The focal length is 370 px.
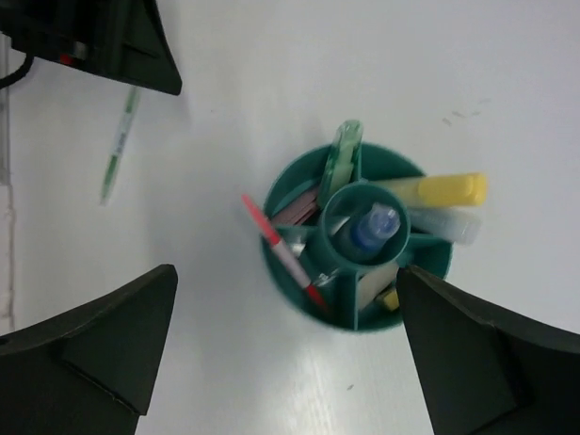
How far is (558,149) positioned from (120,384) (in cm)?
48.5

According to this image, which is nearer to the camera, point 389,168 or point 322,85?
point 389,168

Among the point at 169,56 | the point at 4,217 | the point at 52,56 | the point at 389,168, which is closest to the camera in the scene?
the point at 52,56

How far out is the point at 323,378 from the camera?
13.41 inches

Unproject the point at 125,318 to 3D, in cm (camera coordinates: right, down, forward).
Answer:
(-4.6, 2.8, 10.3)

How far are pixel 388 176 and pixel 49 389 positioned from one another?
282 mm

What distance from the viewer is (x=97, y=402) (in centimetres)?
8.8

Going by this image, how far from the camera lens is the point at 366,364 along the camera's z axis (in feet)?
1.134

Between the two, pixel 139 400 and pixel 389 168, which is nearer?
pixel 139 400

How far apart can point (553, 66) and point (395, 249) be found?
365mm

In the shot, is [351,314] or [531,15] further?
[531,15]

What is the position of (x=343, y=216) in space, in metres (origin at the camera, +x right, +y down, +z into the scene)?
(0.041, -0.001, 0.285)

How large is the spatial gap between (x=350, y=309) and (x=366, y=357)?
0.310 ft

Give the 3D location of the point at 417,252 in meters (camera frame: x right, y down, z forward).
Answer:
(0.116, 0.032, 0.334)

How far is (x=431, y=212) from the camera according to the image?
282mm

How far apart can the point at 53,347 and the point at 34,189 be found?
36.5 cm

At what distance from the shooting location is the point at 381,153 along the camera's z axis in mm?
299

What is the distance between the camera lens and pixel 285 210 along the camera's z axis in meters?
0.331

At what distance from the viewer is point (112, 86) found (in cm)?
40.0

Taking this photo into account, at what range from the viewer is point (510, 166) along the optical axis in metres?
0.404

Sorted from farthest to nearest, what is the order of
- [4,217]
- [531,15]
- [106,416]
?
[531,15], [4,217], [106,416]

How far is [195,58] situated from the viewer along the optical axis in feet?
1.357

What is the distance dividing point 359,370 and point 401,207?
0.172 meters
